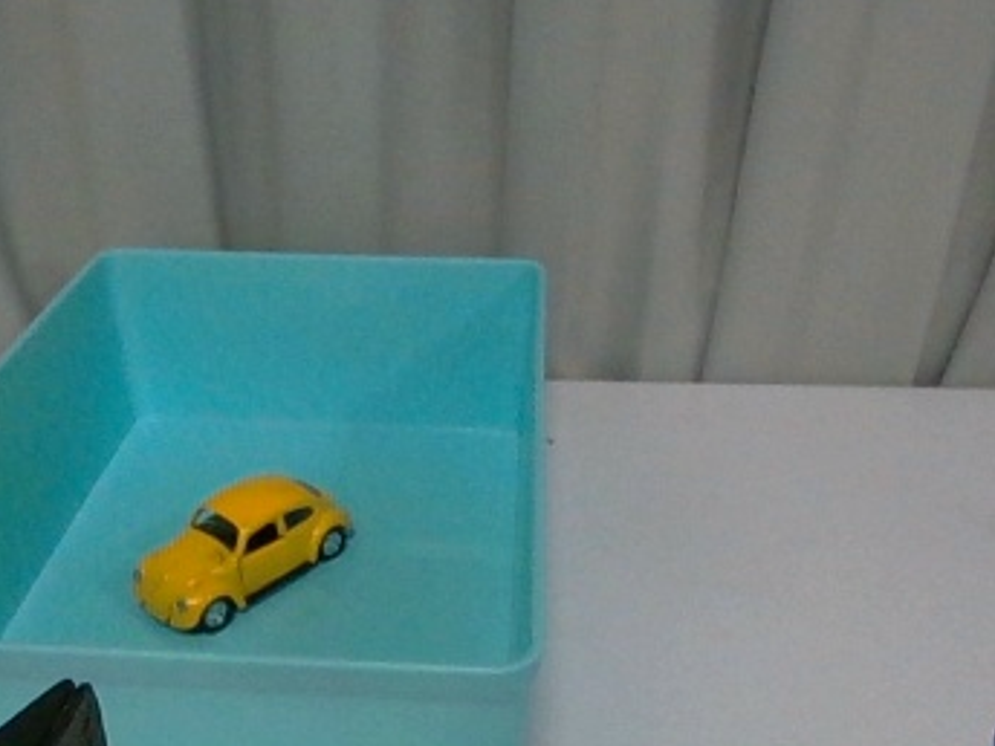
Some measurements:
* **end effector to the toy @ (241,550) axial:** 321 mm
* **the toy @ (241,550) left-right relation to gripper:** left
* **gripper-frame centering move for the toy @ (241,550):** left: 94 mm and down: 211 mm
